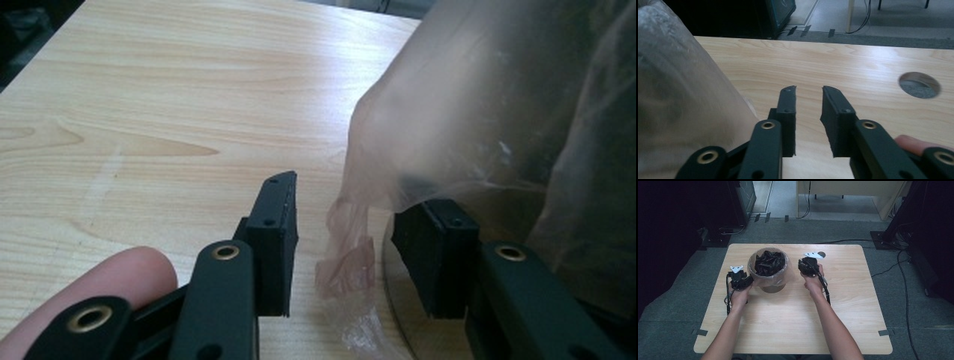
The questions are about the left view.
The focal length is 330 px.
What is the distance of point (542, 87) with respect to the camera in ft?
0.24

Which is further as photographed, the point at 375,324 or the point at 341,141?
the point at 341,141

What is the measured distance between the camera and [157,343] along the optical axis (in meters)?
0.06

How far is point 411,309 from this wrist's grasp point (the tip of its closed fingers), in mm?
64

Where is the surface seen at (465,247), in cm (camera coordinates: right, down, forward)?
(3.4, 1.6, 7.6)

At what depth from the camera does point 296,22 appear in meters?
0.28

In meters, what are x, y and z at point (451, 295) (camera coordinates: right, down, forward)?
(0.033, 0.028, 0.079)

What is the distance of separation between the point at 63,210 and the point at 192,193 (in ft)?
0.19

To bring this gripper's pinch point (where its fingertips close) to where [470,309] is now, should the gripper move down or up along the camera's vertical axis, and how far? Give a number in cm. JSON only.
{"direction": "down", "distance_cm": 2.2}

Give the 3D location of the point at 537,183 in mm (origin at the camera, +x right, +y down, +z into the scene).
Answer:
(55, 1, 81)

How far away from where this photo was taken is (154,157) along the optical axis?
17.7cm

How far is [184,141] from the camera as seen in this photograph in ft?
0.61

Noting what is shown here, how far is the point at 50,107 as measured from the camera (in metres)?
0.19

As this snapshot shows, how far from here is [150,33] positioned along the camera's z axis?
241 mm

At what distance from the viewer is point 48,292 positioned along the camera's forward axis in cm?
13.1

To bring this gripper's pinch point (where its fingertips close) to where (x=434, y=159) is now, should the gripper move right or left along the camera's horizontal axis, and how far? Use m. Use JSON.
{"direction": "right", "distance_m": 0.022}

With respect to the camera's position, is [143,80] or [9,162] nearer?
[9,162]

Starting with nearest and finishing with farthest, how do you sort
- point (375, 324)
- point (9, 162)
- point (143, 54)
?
1. point (375, 324)
2. point (9, 162)
3. point (143, 54)

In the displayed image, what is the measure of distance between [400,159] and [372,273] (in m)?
0.08

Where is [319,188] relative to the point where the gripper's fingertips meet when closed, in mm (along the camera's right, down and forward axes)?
(-8, -3, 70)

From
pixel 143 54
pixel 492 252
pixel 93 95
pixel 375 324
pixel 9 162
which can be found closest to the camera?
pixel 492 252

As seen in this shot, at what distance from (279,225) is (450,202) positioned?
0.152 ft

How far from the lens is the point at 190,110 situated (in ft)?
0.66

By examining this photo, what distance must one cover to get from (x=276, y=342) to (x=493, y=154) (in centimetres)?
10.9

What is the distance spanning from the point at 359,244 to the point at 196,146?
0.349 feet

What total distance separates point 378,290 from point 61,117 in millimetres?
196
